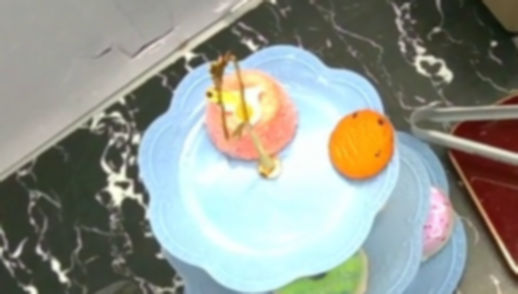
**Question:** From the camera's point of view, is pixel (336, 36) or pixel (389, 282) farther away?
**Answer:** pixel (336, 36)

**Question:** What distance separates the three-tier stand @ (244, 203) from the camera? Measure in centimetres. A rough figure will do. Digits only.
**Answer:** 39

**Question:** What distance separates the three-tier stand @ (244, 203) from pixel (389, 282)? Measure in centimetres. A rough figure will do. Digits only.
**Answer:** 13

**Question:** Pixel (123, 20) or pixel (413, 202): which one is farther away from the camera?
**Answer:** pixel (123, 20)

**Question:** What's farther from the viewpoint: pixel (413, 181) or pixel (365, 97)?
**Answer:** pixel (413, 181)

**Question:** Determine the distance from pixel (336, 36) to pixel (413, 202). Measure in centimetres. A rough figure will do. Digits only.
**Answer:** 26

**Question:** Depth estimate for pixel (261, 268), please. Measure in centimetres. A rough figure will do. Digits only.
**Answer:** 36

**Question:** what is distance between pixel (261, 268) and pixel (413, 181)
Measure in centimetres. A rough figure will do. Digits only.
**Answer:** 16

